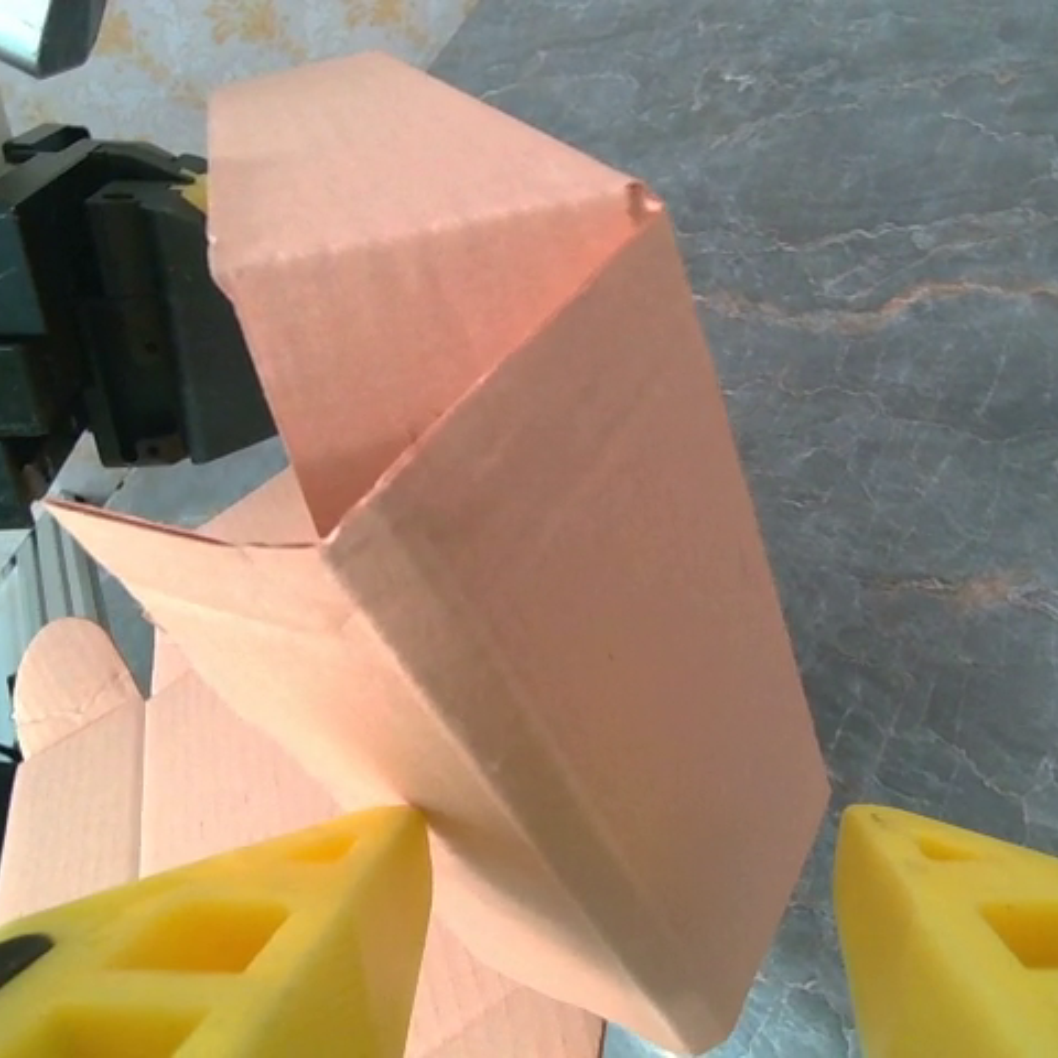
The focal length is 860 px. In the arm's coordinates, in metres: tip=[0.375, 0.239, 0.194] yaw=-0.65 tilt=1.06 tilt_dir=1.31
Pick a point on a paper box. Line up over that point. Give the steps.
Paper box: at (521, 638)
Spot straight below the gripper: (633, 845)
Offset right in the image ≈ 0.009 m (measured parallel to the ground, though from here the point appears left of the landing spot)
Offset up in the image ≈ 0.013 m
Image right, in the arm's axes = (cos(yaw), sin(yaw)) = (cos(-0.65), sin(-0.65)) = (0.796, -0.605)
Image up, in the arm's axes = (-sin(yaw), cos(yaw)) = (0.605, 0.796)
Move = offset right × image right + offset up × image up = 0.009 × (0.796, -0.605) + 0.013 × (0.605, 0.796) = (0.015, 0.005) m
Goal = tip + move = (0.375, 0.239) + (0.015, 0.005) = (0.390, 0.244) m
Distance to move = √(0.015² + 0.005²) = 0.016 m
Lined up before the move (within 0.02 m)? 0.016 < 0.02, so yes
